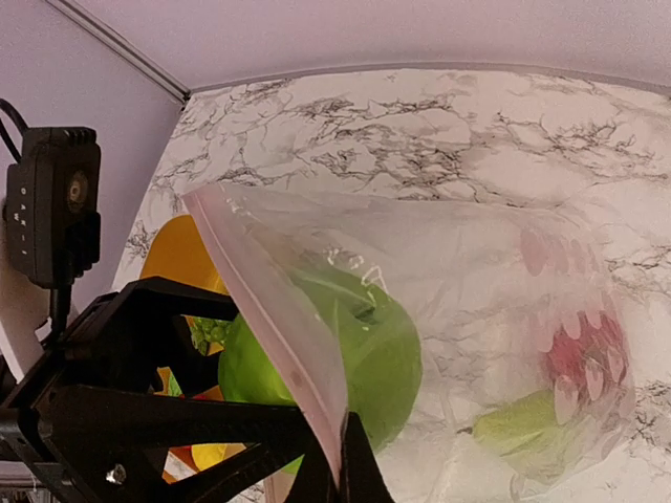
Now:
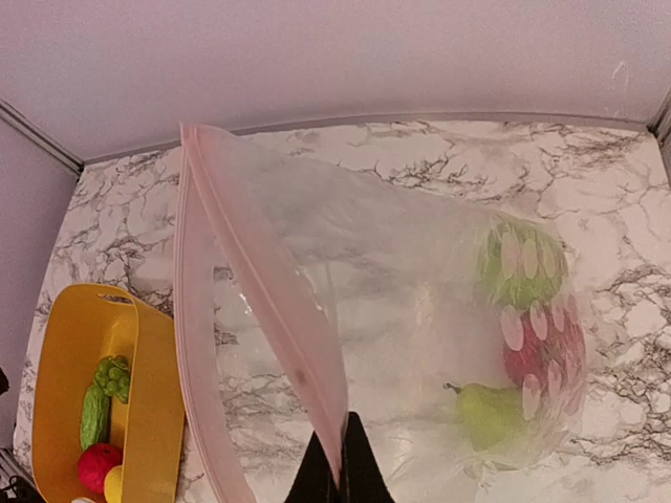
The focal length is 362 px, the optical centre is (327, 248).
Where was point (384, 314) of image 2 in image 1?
[549, 285]
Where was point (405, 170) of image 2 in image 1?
[572, 129]
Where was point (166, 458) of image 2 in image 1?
hidden
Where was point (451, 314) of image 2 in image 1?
[615, 295]
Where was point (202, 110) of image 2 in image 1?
[340, 38]
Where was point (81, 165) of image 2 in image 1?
[186, 93]
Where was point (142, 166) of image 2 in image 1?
[262, 94]
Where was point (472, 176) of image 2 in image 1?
[639, 148]
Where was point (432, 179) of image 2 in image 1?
[600, 144]
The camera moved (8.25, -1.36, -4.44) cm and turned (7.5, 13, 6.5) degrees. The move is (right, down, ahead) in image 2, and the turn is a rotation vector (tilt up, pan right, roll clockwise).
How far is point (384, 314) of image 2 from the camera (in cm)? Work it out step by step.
Same point in image 1: (549, 285)
Lens distortion: too large to triangulate
Depth by eye: about 37.5 cm
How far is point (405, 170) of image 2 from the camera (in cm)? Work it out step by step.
Same point in image 1: (572, 129)
Lens distortion: too large to triangulate
Depth by eye: about 44.5 cm
